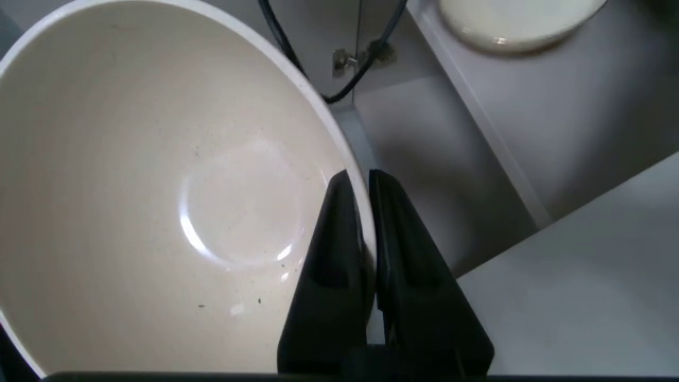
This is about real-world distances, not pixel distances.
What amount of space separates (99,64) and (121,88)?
1.3 centimetres

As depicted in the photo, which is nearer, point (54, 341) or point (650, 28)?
point (54, 341)

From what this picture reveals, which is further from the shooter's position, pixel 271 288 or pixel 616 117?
pixel 616 117

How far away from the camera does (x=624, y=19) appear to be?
33.7 cm

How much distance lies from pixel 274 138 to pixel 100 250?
96 millimetres

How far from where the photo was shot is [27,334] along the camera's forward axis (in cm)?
13.5

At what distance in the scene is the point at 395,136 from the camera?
0.605 meters

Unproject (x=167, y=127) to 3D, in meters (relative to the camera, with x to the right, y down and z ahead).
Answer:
(-0.076, -0.028, 0.154)

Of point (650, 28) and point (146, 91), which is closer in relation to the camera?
point (146, 91)

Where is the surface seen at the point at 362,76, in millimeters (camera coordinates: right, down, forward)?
(40, -192, 587)

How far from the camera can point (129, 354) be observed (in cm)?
15.0

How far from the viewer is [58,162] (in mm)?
142

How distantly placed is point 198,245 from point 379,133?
1.572 ft

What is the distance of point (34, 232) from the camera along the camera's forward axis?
0.142 meters

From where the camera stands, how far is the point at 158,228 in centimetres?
16.8

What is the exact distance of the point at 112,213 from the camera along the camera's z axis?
0.525ft

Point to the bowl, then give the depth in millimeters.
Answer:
[159, 212], 168 millimeters
